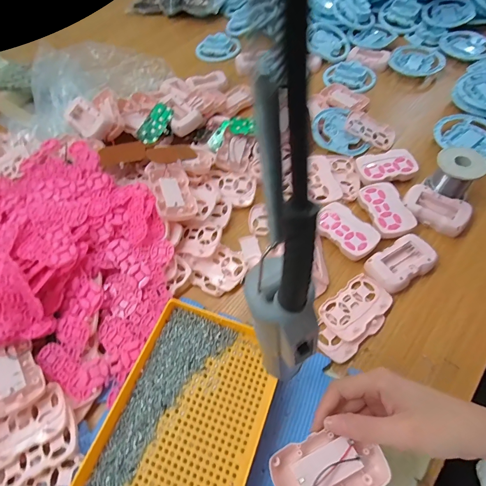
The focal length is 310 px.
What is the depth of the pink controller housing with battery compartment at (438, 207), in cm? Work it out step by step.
Edges: (403, 197), (468, 223)
Actual size ≈ 9.8 cm
Size in the image = √((468 - 403)² + (223 - 197)²) = 70 px
Distance = focal length · actual size / size in the image = 310 · 9.8 / 70 = 43.4 cm
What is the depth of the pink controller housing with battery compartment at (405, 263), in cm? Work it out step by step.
Edges: (375, 280), (428, 243)
Actual size ≈ 8.5 cm
Size in the image = √((428 - 375)² + (280 - 243)²) = 65 px
Distance = focal length · actual size / size in the image = 310 · 8.5 / 65 = 40.5 cm
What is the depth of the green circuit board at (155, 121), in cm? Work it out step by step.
Edges: (170, 107), (145, 144)
Actual size ≈ 7.7 cm
Size in the image = √((170 - 145)² + (144 - 107)²) = 45 px
Distance = focal length · actual size / size in the image = 310 · 7.7 / 45 = 53.0 cm
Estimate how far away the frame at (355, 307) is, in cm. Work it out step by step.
Edges: (329, 329), (379, 285)
Actual size ≈ 8.3 cm
Size in the image = √((379 - 329)² + (329 - 285)²) = 67 px
Distance = focal length · actual size / size in the image = 310 · 8.3 / 67 = 38.4 cm
